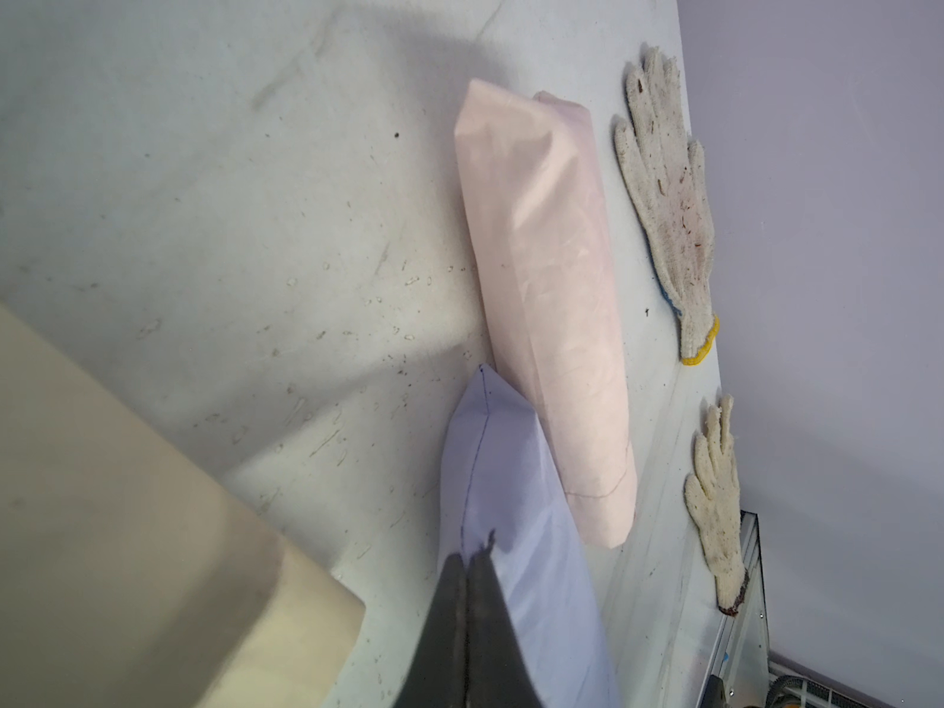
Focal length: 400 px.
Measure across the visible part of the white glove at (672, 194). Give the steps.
Actual size ≈ 22.4 cm
Edge pixels: (633, 66), (715, 334)
Apparent size = √((715 - 633)² + (334 - 66)²) = 280 px
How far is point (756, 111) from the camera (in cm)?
36.8
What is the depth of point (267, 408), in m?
0.112
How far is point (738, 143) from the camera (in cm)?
38.6
